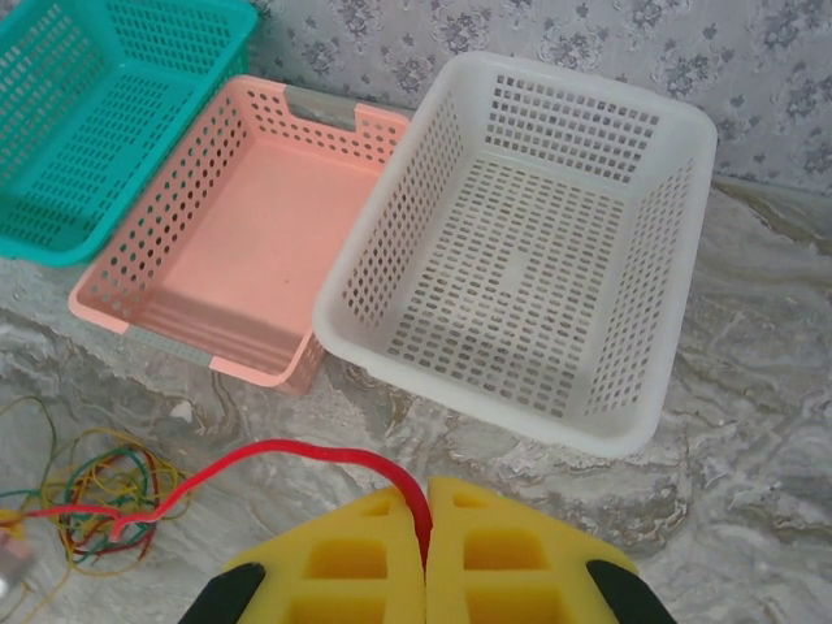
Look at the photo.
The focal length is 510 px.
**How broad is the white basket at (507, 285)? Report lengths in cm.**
Best guess: 26.4 centimeters.

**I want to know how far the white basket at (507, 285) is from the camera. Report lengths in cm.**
50.6 centimeters, roughly.

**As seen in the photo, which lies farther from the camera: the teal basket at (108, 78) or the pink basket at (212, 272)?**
The teal basket, it's more distant.

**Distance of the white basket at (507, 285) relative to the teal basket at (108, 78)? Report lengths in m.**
It's about 0.574 meters.

